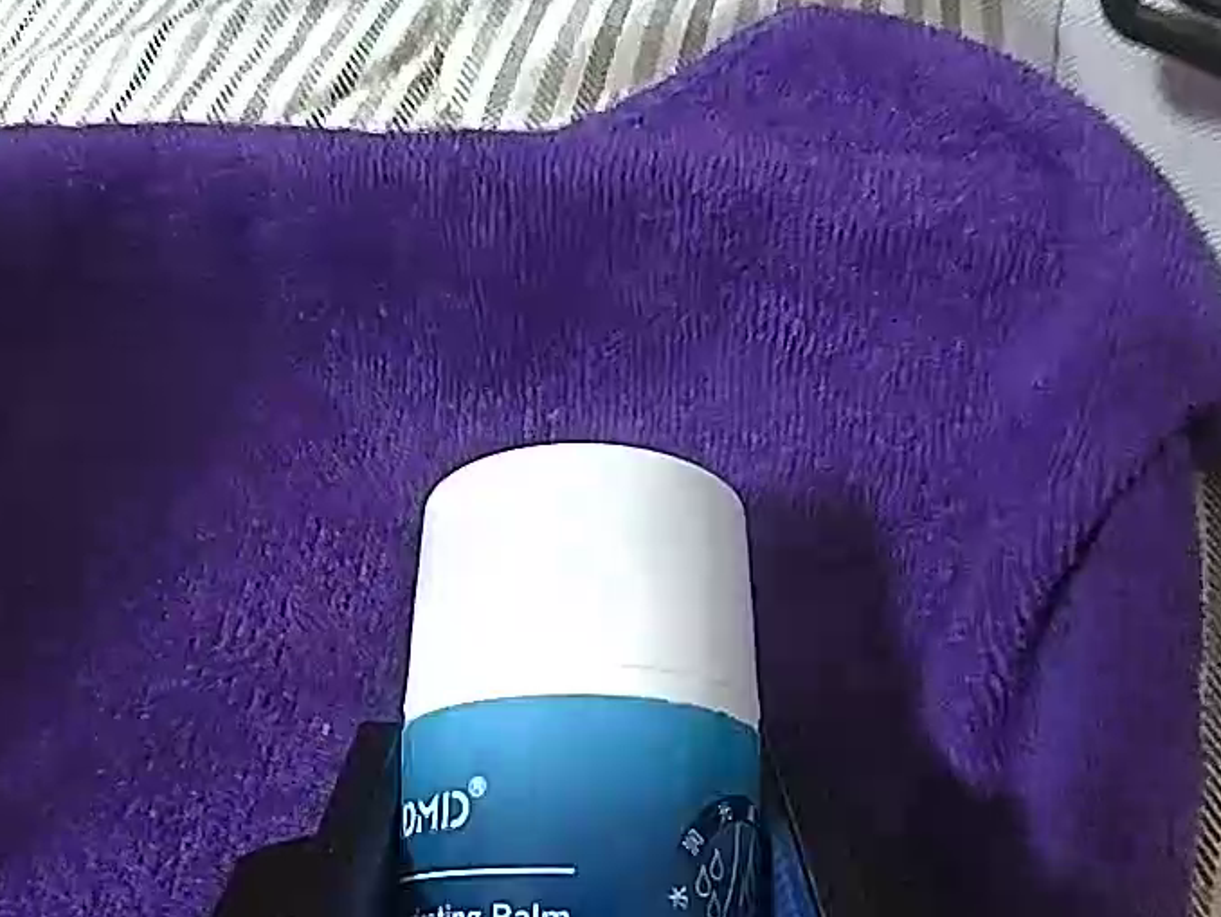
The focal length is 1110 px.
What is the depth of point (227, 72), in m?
0.206
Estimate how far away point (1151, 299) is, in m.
0.109
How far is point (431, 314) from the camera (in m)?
0.145
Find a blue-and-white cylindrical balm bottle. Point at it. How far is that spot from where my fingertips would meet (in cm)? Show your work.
Where the fingertips would meet: pixel (591, 781), depth ≈ 12.9 cm
Blue-and-white cylindrical balm bottle: pixel (582, 845), depth ≈ 9.1 cm
Ahead = object depth - fingertip depth = 9.1 - 12.9 = -3.8 cm
Right of the fingertips ≈ -0.1 cm
Down from the fingertips ≈ -0.5 cm
Straight-line distance = √(ahead² + right² + down²) = √((-3.8)² + (-0.1)² + (-0.5)²) = 3.8 cm
